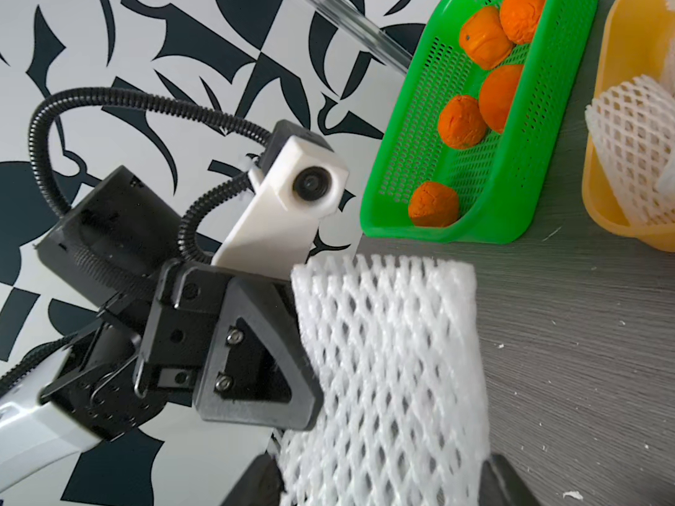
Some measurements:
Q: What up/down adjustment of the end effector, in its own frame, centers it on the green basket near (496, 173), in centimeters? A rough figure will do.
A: 3 down
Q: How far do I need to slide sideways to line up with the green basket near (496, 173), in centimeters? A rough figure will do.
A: 10 right
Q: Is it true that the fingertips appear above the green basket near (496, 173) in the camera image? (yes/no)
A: no
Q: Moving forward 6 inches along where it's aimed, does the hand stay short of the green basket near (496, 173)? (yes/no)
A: yes
